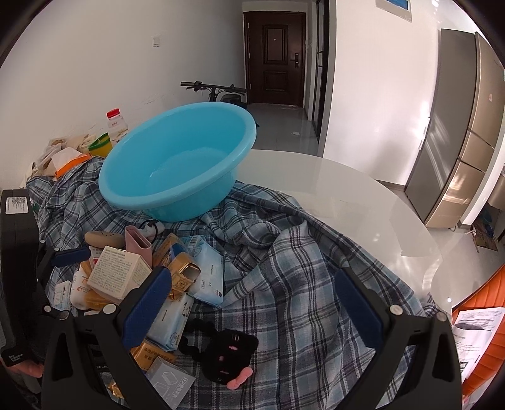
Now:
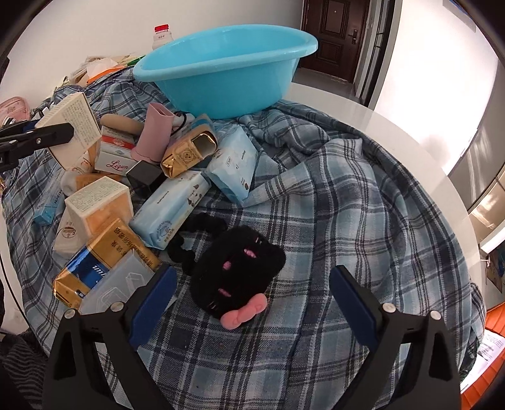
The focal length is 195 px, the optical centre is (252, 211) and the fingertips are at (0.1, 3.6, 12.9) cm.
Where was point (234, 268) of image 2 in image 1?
[226, 358]
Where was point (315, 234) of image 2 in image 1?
[277, 315]
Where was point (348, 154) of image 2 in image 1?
[294, 243]
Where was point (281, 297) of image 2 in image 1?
[262, 362]
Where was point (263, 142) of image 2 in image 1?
[224, 242]
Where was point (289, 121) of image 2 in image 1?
[242, 223]
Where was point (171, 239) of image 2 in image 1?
[179, 342]
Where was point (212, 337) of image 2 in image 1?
[225, 395]
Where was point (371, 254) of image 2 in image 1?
[324, 317]
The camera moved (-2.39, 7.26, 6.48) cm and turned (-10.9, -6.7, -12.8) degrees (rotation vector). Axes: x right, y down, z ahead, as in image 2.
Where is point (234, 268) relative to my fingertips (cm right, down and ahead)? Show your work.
Same point in image 1: (226, 358)
Lens distortion: too large to triangulate
Estimated depth ≈ 11.3 cm
Right of the camera = (x - centre x) × depth / focal length = (234 - 252) × 11.3 / 195 = -1.0 cm
Down from the camera = (y - centre y) × depth / focal length = (268 - 211) × 11.3 / 195 = 3.3 cm
Offset = (right, down, depth) - fingertips = (-1.0, 3.3, 11.3) - (0.1, 3.6, 12.9) = (-1.1, -0.3, -1.6) cm
Between the fingers? yes
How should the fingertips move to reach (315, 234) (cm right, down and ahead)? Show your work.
Same point in image 1: (277, 315)
Lens distortion: too large to triangulate
Estimated depth ≈ 16.9 cm
Right of the camera ≈ 5.7 cm
Down from the camera ≈ 2.0 cm
Offset = (right, down, depth) - fingertips = (5.7, 2.0, 16.9) - (0.1, 3.6, 12.9) = (5.6, -1.6, 4.0) cm
Between the fingers? no
